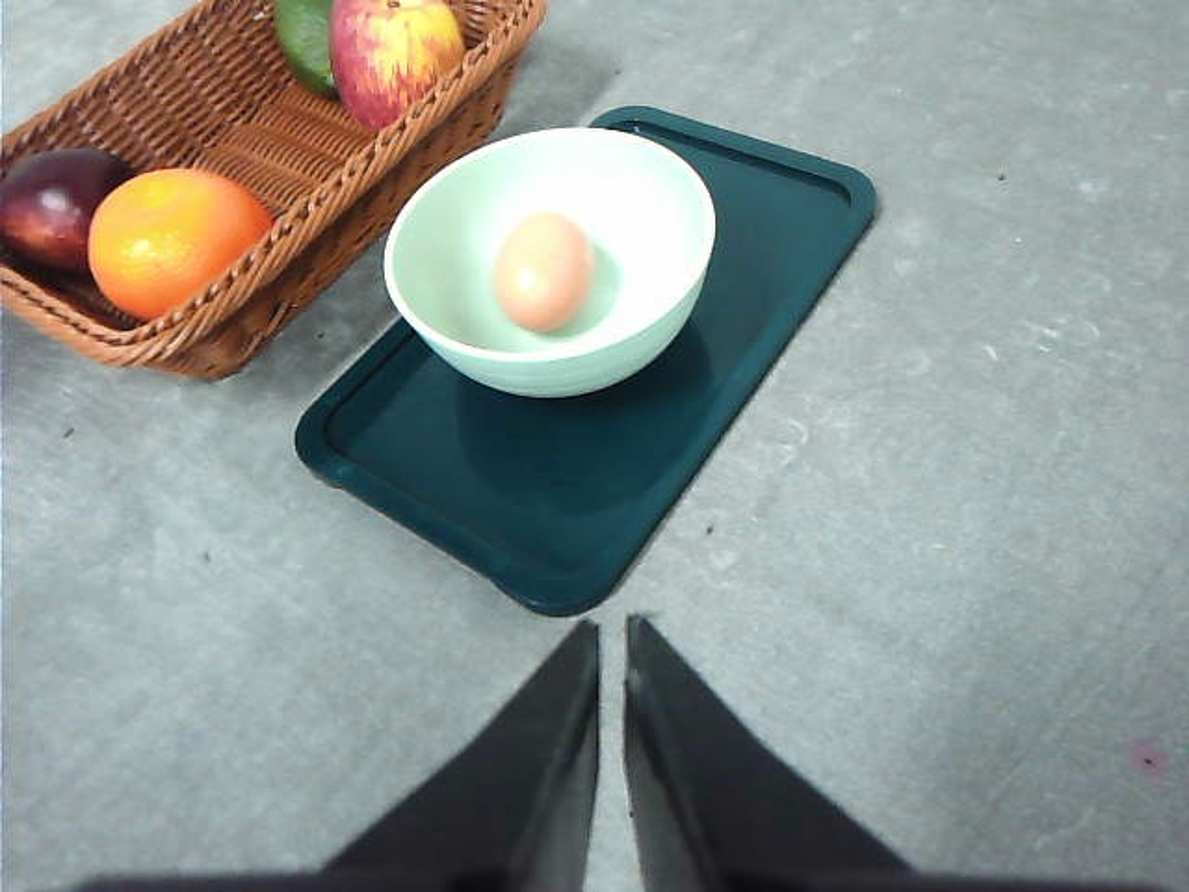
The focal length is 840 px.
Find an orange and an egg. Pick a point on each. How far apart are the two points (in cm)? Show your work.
Orange: pixel (171, 227), depth ≈ 36.2 cm
Egg: pixel (547, 255), depth ≈ 36.5 cm
Offset across the image ≈ 16.1 cm
Depth offset = 36.5 − 36.2 = 0.3 cm
Distance = √(offset across the image² + depth offset²) = √(16.1² + 0.3²) = 16.1 cm
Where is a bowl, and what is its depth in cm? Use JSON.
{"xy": [641, 205], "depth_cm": 37.8}
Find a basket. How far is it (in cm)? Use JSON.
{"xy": [205, 93], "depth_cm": 47.6}
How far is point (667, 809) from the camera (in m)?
0.081
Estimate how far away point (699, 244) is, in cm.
33.6
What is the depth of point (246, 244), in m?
0.378
